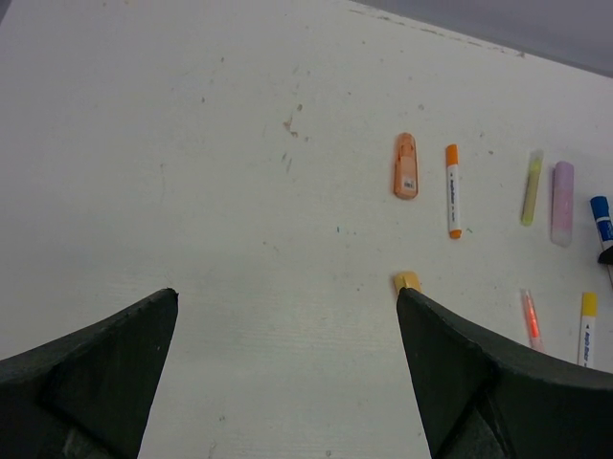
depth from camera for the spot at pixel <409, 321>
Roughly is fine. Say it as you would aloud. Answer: Thirteen centimetres.
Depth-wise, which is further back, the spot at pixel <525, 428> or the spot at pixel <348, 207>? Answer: The spot at pixel <348, 207>.
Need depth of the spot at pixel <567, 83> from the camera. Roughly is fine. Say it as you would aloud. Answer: Fifty-eight centimetres.
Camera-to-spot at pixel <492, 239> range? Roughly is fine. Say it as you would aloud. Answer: Forty-three centimetres.
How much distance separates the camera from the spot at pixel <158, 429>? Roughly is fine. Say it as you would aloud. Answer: Twenty-eight centimetres.
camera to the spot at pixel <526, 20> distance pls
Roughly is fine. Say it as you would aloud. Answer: Fifty-seven centimetres.
